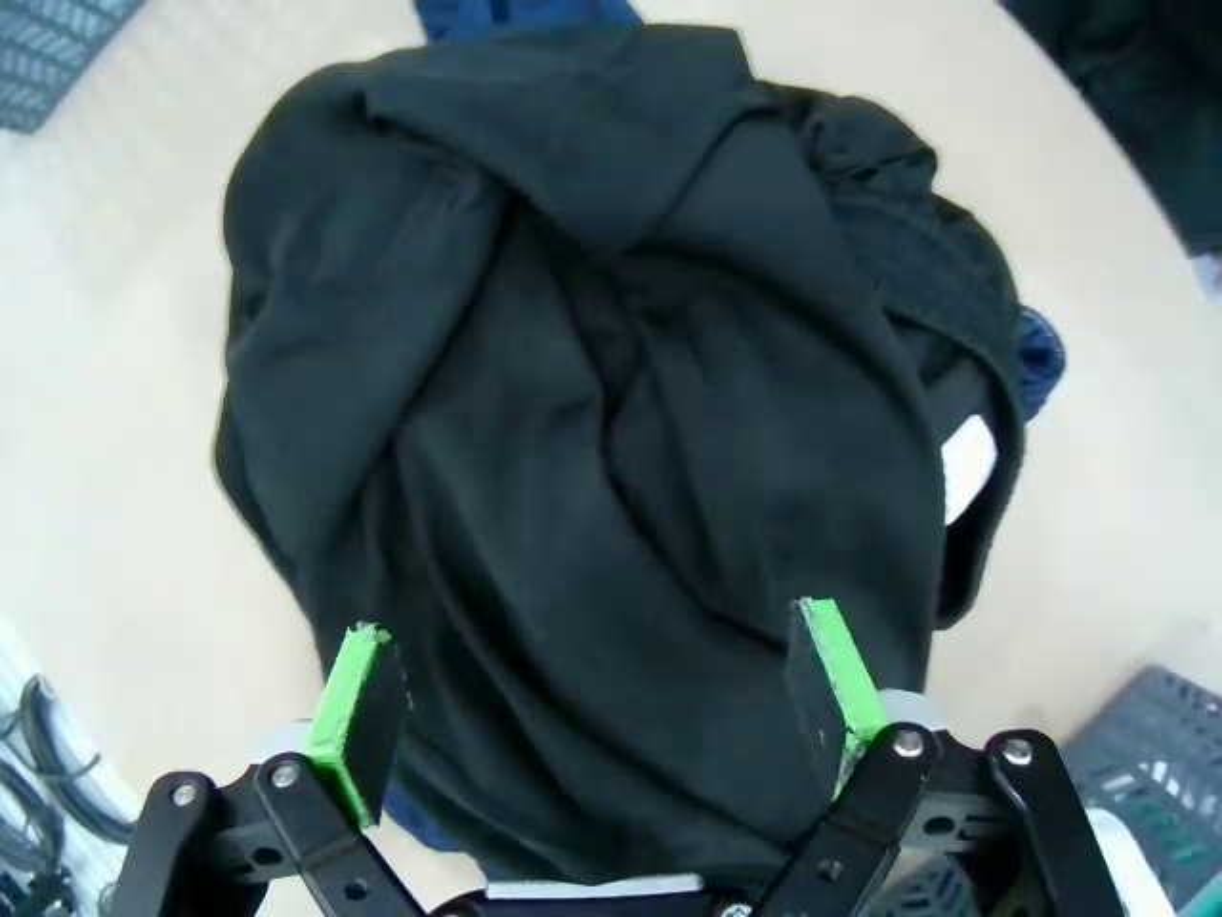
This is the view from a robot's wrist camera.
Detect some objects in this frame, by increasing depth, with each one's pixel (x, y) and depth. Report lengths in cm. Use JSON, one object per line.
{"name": "black garment", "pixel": [562, 363], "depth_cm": 15.7}
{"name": "blue garment", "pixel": [1043, 360], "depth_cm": 19.5}
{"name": "blue garment", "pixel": [400, 807], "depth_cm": 23.6}

